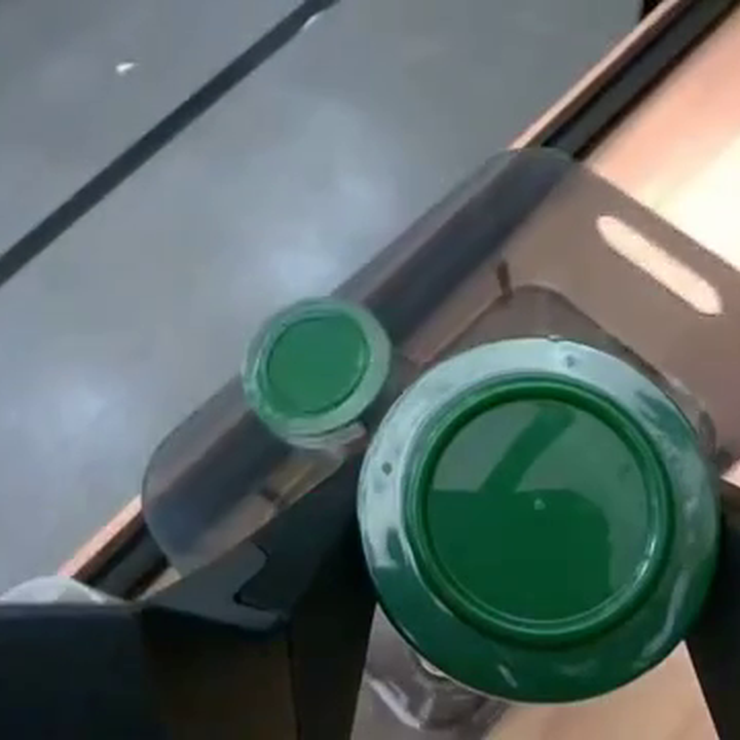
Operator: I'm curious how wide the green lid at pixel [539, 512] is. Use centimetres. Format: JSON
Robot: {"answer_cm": 4.3}
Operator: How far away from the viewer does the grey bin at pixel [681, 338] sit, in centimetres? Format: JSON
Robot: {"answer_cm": 30.7}
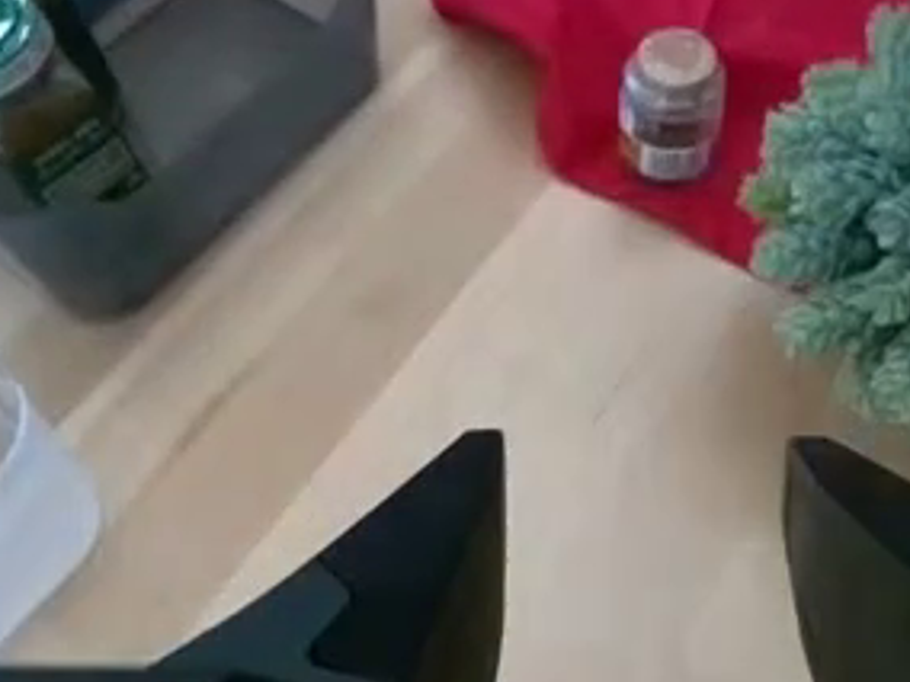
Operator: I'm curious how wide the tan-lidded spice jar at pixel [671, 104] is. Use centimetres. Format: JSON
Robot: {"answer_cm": 4.2}
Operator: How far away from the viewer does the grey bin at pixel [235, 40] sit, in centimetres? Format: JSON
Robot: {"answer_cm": 49.8}
